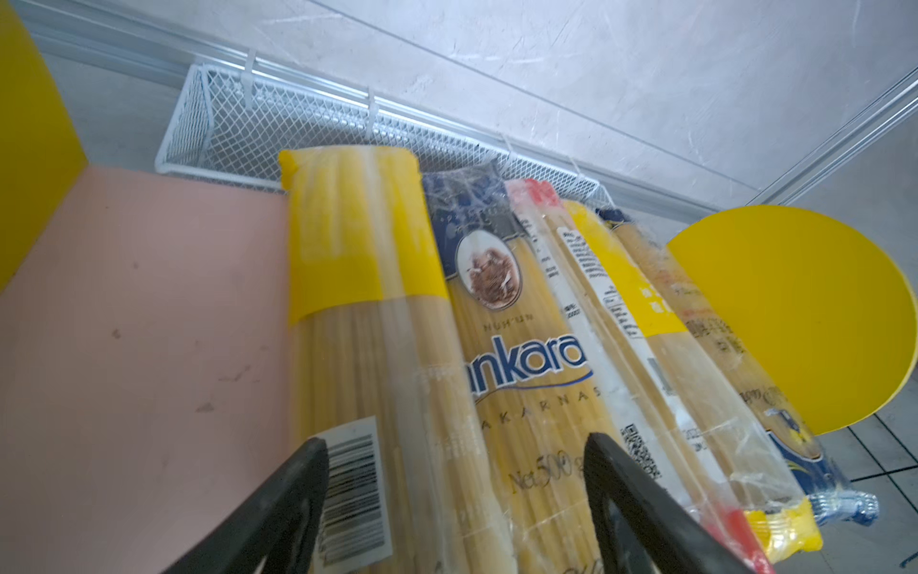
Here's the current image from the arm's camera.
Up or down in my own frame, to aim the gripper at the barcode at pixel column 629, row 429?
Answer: Down.
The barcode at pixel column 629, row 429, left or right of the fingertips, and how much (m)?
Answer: 0.084 m to the right.
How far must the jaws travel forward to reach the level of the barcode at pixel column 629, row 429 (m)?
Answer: 0.044 m.
